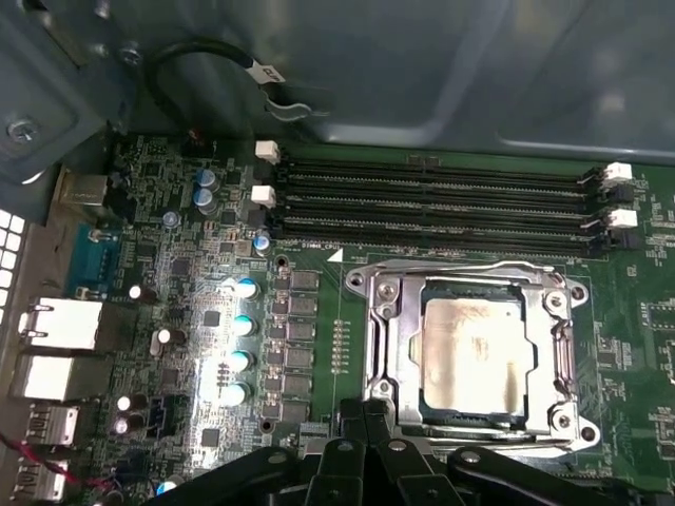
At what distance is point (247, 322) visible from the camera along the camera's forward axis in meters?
0.16

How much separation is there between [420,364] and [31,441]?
14.3cm

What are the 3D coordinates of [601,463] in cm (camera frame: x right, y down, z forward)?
(10.4, 8.0, 16.1)

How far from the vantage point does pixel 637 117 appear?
0.16m

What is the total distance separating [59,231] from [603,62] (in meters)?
0.20

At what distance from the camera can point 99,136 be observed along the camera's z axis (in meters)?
0.18

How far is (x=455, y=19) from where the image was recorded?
0.405 feet

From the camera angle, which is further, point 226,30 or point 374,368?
point 374,368

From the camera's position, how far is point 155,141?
191 millimetres

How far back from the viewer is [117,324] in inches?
6.20

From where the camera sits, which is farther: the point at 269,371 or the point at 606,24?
the point at 269,371

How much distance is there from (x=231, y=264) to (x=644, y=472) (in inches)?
7.24

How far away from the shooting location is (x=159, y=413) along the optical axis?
15.6 cm

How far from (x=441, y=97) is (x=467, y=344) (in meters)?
0.10

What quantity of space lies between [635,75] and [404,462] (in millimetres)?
145

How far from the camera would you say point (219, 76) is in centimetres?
15.3

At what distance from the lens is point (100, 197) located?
6.23 inches

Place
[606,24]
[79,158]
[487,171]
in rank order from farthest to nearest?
[487,171]
[79,158]
[606,24]

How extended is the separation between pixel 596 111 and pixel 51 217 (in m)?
0.21

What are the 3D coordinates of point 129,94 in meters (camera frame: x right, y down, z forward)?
(-0.075, -0.060, 0.152)

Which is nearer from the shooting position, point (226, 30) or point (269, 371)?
point (226, 30)

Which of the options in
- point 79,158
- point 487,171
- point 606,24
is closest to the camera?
point 606,24

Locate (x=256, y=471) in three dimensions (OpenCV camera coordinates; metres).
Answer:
(-0.019, 0.051, 0.100)
